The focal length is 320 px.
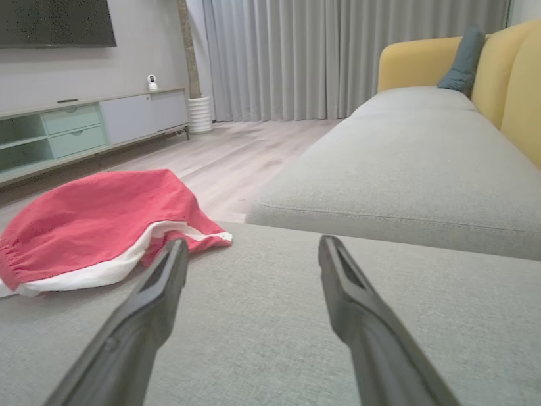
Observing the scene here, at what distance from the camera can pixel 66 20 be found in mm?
2272

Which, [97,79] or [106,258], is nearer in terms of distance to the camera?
[106,258]

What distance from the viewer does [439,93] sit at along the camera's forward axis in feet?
6.358

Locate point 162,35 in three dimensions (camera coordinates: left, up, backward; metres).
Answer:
(1.093, 1.690, -3.283)

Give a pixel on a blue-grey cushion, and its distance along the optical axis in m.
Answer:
(462, 60), 2.047 m

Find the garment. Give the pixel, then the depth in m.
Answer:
[90, 228], 0.346 m

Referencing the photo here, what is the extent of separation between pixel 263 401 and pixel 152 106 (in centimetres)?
295.3

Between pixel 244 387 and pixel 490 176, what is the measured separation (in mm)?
606

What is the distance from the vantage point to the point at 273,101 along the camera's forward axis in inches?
156.43

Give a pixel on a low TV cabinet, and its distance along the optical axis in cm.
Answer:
(50, 136), 199.1 cm

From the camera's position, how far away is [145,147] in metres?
3.104

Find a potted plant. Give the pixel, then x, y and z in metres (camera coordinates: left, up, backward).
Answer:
(186, 37), at (0.873, 1.705, -3.374)

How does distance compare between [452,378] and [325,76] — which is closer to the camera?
[452,378]

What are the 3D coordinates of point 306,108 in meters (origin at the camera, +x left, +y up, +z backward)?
(-0.412, 1.088, -3.861)

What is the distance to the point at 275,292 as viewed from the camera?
29.1 cm

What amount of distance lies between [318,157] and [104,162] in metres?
2.350

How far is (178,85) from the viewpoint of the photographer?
356.2 cm

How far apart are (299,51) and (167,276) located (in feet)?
13.024

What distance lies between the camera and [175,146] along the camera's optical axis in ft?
9.990

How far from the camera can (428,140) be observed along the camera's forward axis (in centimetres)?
85.0

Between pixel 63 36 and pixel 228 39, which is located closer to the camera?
pixel 63 36
